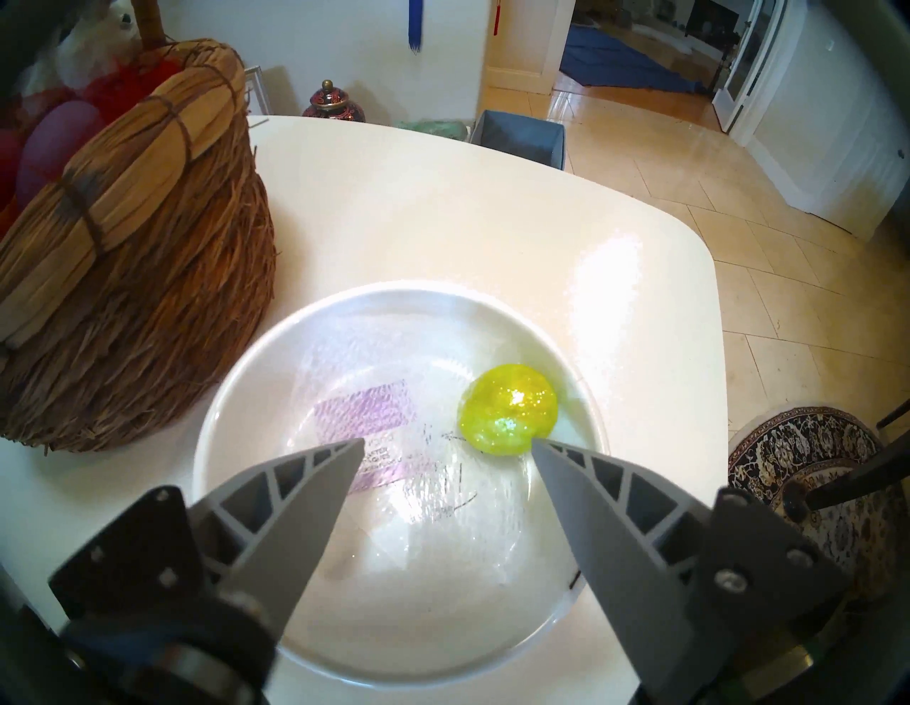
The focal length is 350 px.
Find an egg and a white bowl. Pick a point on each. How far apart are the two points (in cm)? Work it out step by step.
Egg: at (509, 415), depth ≈ 12.5 cm
White bowl: at (235, 394), depth ≈ 11.9 cm
Gap in the image plane ≈ 9.9 cm
Depth gap = 12.5 - 11.9 = 0.6 cm
Distance = √(gap in the image plane² + depth gap²) = √(9.9² + 0.6²) = 9.9 cm
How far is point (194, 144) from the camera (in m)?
0.097
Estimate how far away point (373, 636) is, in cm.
10.0
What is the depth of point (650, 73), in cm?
268.9
